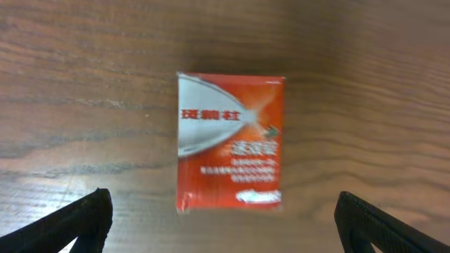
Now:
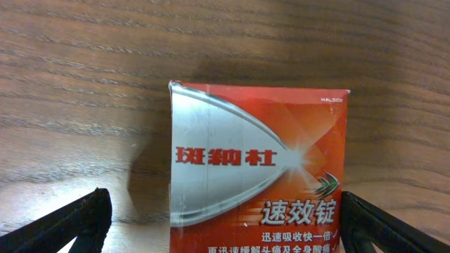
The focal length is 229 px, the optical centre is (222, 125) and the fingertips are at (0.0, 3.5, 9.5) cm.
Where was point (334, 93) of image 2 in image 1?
[272, 78]
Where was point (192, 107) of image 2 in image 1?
[191, 87]
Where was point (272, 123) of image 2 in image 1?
[238, 96]
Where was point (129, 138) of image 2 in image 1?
[145, 111]
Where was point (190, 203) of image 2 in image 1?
[190, 142]
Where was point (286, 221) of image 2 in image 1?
[246, 153]
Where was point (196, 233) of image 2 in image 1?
[194, 159]
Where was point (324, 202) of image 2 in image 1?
[268, 141]
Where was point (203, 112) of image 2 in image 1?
[197, 89]
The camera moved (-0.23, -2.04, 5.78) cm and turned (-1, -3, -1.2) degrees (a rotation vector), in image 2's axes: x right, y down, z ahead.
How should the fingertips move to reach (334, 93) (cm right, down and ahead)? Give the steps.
Same point in image 1: (272, 78)
Lens distortion: small
With the camera's turn undone = (272, 78) rotated by (1, 3, 1.2) degrees = (286, 74)
Disparity in x = 286 - 334 = -48 px
Pixels from centre = 286 - 222 = 64 px
Depth = (focal length × move right - pixels from centre × move ahead) / disparity = (229 × (-0.23) - 64 × 5.78) / (-48) = (-52.67 - 369.92) / (-48) = -422.59 / (-48) = 8.8 cm
Right of the camera = (x - centre x) × depth / focal length = (334 - 222) × 8.8 / 229 = 4.3 cm
Down from the camera = (y - centre y) × depth / focal length = (93 - 125) × 8.8 / 229 = -1.2 cm
From the fingertips = (right, down, depth) - fingertips = (4.3, -1.2, 8.8) - (0.0, 3.5, 9.5) = (4.3, -4.7, -0.7) cm
Between the fingers? no
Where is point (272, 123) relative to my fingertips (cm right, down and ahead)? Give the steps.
Same point in image 1: (238, 96)
Lens distortion: small
With the camera's turn undone = (238, 96) rotated by (1, 3, 1.2) degrees = (251, 92)
Disparity in y = 92 - 123 = -31 px
Pixels from centre = 92 - 125 = -33 px
Depth = (focal length × move down - pixels from centre × move ahead) / disparity = (229 × (-2.04) - (-33) × 5.78) / (-31) = (-467.16 - (-190.74)) / (-31) = -276.42 / (-31) = 8.9 cm
Right of the camera = (x - centre x) × depth / focal length = (272 - 222) × 8.9 / 229 = 1.9 cm
Down from the camera = (y - centre y) × depth / focal length = (123 - 125) × 8.9 / 229 = -0.1 cm
From the fingertips = (right, down, depth) - fingertips = (1.9, -0.1, 8.9) - (0.0, 3.5, 9.5) = (1.9, -3.6, -0.6) cm
Between the fingers? no
